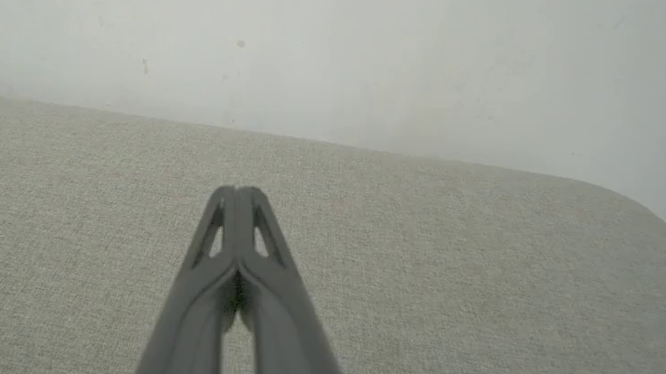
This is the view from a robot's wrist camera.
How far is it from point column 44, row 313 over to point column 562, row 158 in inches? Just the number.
24.3

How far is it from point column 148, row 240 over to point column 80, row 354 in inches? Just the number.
3.3

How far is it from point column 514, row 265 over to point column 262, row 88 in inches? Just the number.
13.8

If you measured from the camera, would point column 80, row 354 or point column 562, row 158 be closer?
point column 80, row 354

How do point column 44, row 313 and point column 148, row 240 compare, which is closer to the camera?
point column 44, row 313

